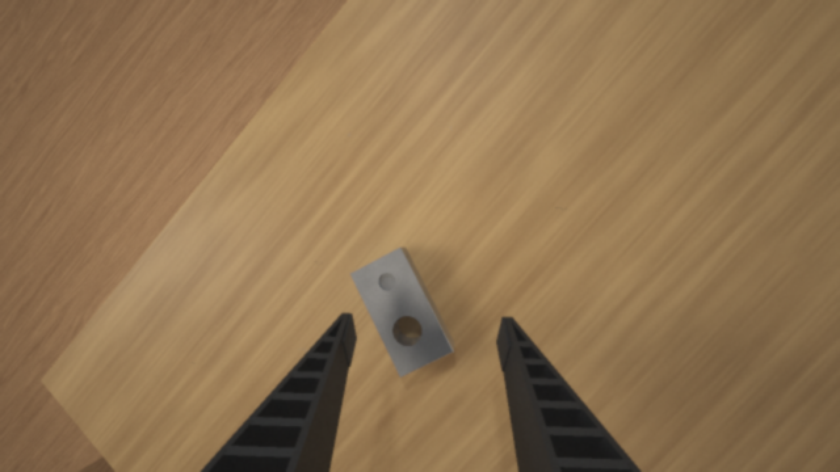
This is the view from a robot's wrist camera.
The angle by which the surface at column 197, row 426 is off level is 0 degrees.
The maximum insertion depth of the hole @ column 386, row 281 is 0.4cm.
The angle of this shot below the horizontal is 82 degrees.
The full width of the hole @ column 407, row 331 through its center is 1.8cm.
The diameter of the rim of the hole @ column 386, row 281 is 1.1cm.
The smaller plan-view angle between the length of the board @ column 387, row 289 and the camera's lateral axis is 63 degrees.
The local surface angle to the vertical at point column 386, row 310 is 90 degrees.
